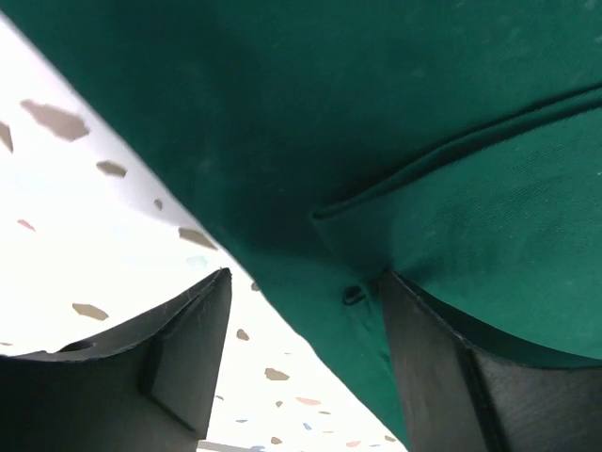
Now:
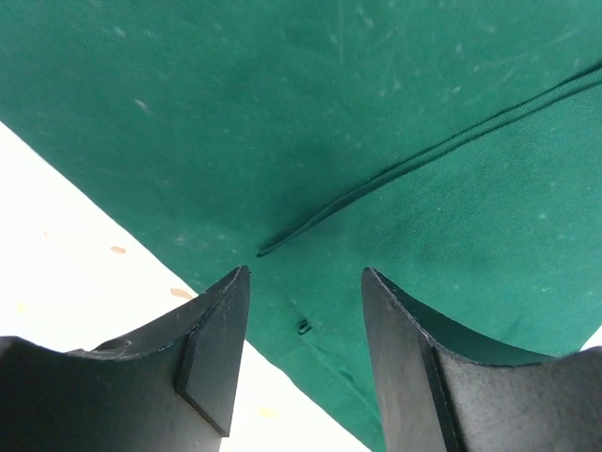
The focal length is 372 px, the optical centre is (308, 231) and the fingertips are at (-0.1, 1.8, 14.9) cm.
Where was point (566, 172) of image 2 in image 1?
out of view
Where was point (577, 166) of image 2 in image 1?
out of view
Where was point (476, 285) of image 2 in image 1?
[596, 284]
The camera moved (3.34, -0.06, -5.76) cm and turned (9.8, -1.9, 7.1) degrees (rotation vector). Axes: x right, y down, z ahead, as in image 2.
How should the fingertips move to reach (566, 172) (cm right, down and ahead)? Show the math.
Same point in image 1: out of view, so can't triangulate
Depth by eye ≈ 15.2 cm
Right of the camera ≈ 10.7 cm
Down from the camera ≈ -2.5 cm
From the fingertips = (right, down, depth) - fingertips = (10.7, -2.5, 15.2) - (-0.1, 1.8, 14.9) = (10.8, -4.3, 0.3) cm
Is that point where the fingertips would close? no
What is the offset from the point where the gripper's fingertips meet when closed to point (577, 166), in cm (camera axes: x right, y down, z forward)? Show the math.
Same point in image 1: out of view, so can't triangulate
Depth by eye ≈ 15.0 cm
Right of the camera ≈ 11.0 cm
Down from the camera ≈ -2.7 cm
From the fingertips = (right, down, depth) - fingertips = (11.0, -2.7, 15.0) - (-0.1, 1.8, 14.9) = (11.1, -4.5, 0.1) cm
Is that point where the fingertips would close? no
